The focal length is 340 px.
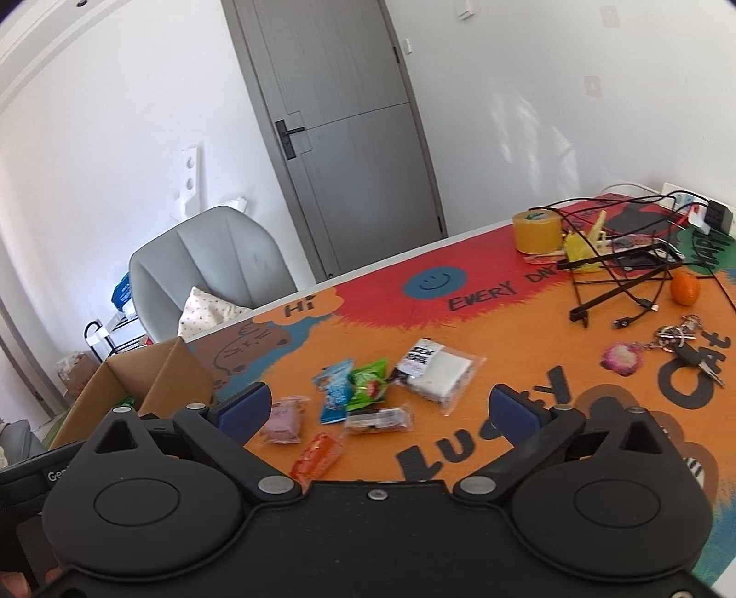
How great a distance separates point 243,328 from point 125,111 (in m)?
1.838

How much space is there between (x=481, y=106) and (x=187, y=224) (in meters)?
1.120

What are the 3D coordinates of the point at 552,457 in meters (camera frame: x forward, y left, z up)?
(0.066, -0.040, -0.035)

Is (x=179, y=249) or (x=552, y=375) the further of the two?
(x=179, y=249)

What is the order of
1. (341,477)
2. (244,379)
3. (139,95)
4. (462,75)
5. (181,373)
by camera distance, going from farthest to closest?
(139,95) > (462,75) > (244,379) > (181,373) > (341,477)

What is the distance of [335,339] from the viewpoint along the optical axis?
17.38 inches

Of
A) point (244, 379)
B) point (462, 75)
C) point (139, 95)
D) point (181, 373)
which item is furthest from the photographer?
point (139, 95)

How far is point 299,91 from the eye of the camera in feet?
5.120

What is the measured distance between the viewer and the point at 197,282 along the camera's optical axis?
911mm

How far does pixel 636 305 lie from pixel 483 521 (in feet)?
1.305

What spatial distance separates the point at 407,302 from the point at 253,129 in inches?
64.12

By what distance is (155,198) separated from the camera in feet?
5.292

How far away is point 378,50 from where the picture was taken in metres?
1.536

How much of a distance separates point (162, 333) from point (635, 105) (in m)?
1.265

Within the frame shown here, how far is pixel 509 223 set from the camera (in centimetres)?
61.8

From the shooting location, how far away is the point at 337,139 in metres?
1.736

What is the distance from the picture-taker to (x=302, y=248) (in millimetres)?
1970

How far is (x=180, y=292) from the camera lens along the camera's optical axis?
86.5 centimetres

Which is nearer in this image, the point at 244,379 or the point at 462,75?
the point at 244,379

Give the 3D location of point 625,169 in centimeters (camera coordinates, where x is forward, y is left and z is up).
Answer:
(60.8, -58.0, 31.5)

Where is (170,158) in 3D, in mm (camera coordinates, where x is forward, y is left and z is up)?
(1540, 1158, 807)

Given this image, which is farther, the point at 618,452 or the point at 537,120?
the point at 537,120

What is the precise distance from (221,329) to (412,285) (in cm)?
34.2
